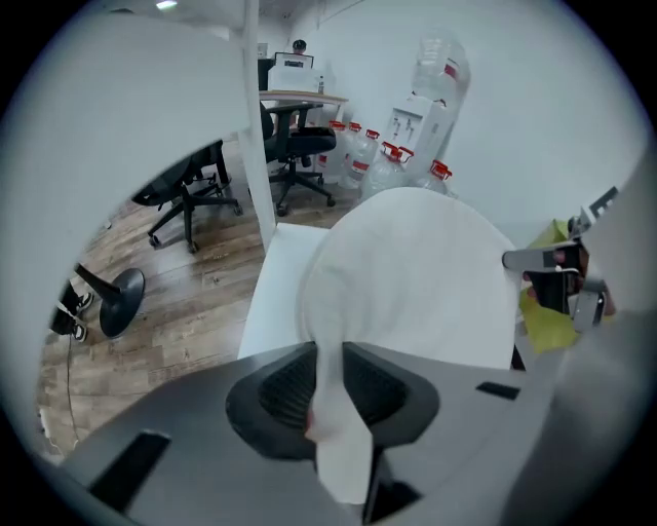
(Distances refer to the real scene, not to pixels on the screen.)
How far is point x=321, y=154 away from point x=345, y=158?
They're about 0.27 m apart.
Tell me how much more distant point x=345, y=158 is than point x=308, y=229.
Around 1.05 m deeper.
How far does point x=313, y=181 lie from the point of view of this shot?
About 1.41 m from the camera.
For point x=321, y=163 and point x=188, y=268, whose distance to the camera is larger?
Point x=321, y=163 is more distant.
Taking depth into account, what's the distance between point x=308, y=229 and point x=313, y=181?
1.31 m or so.
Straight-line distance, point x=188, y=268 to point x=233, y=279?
Approximately 0.31 m.
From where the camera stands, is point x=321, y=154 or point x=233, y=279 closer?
It's point x=233, y=279.
